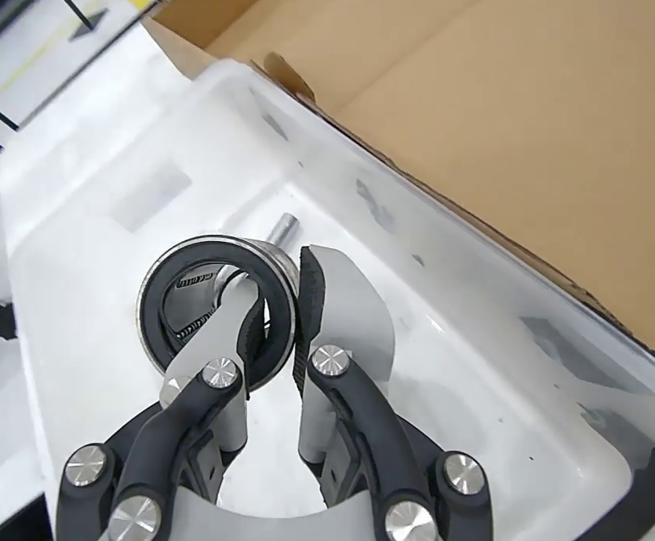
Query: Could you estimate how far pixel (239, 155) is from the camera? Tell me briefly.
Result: Roughly 31.9cm from the viewpoint.
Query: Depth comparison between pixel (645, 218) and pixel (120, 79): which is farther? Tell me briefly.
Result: The more distant is pixel (120, 79).
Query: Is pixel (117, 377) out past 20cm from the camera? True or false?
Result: true
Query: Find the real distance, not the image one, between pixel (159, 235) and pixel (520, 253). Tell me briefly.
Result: About 27.6cm.
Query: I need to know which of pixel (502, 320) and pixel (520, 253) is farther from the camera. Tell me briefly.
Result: Pixel (502, 320) is further.
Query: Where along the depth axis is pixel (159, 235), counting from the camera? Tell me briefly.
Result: 31.2cm or so.
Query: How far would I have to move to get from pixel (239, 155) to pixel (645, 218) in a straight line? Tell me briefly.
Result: Looks like 27.0cm.
